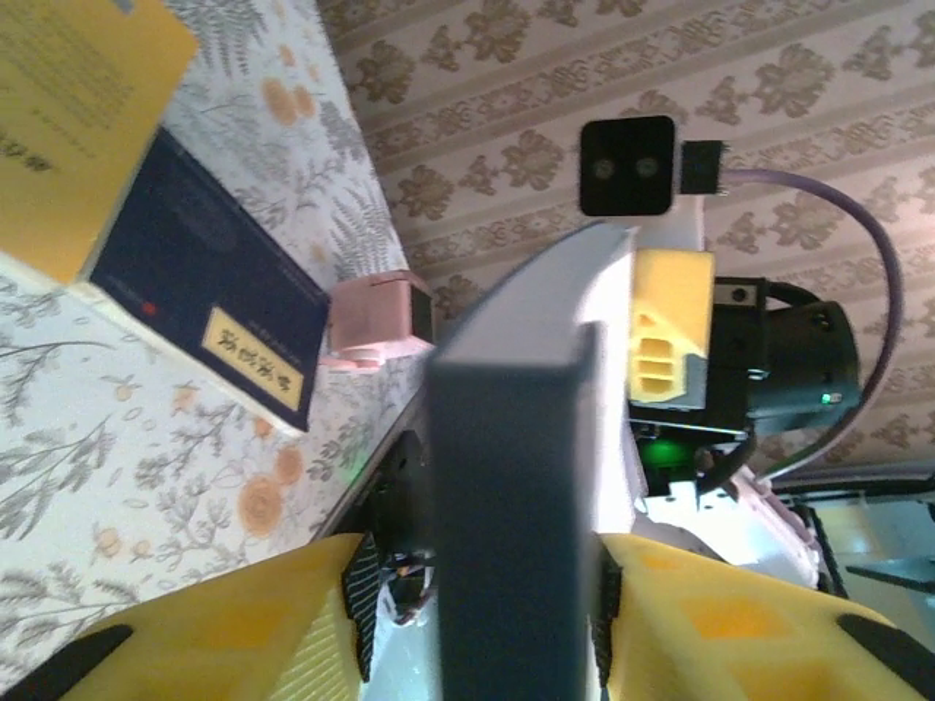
- If you want to line up with the small pink block, is it a left or a right move?
a) right
b) left
- b
- Along the approach vector, what's the offset from the TCP to the small pink block?
a) 1.61 metres
b) 0.76 metres
c) 0.36 metres
- c
